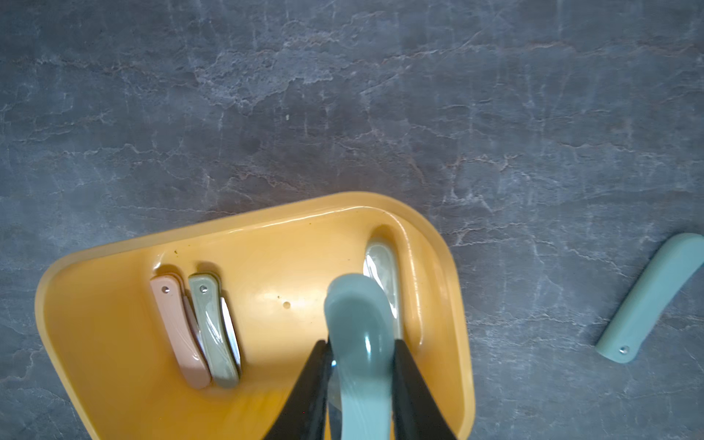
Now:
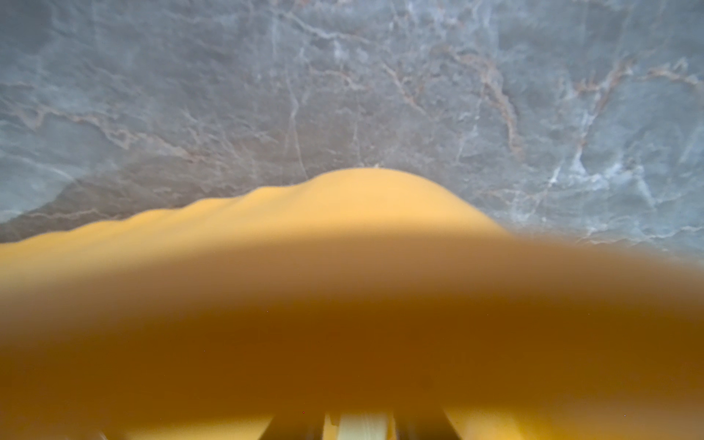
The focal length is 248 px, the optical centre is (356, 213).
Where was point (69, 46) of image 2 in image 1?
[261, 159]
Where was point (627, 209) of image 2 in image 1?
[472, 217]
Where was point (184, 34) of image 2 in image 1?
[298, 155]
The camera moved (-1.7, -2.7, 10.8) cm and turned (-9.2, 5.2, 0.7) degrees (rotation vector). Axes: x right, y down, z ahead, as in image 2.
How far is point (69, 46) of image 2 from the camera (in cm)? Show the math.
Same point in image 1: (261, 159)
Lens distortion: small, but non-square pixels can throw off triangulation
Depth ≈ 6.0 cm
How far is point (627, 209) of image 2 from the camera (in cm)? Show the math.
Same point in image 1: (472, 217)
Lens distortion: small
Without the rotation = (472, 217) rotated by (9.2, -5.2, -0.7) degrees = (446, 176)
Parallax in x = 446 − 627 = -181 px
Pixels from centre = 446 − 356 = 90 px
Depth = (focal length × move right − pixels from centre × move ahead) ÷ parallax = (248 × (-1.7) − 90 × 10.8) ÷ (-181) = (-421.6 − 972) ÷ (-181) = -1393.6 ÷ (-181) = 7.7 cm
